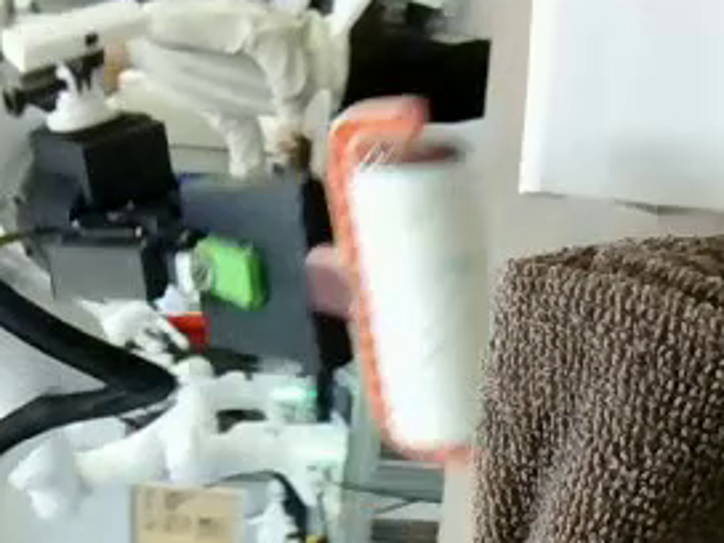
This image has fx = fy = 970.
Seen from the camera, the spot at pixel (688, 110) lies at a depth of 37.1 centimetres.
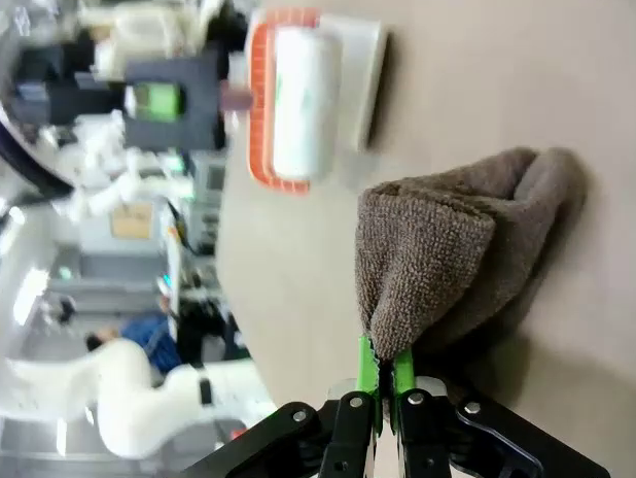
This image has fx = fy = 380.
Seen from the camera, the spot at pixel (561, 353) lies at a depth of 14.2 centimetres.
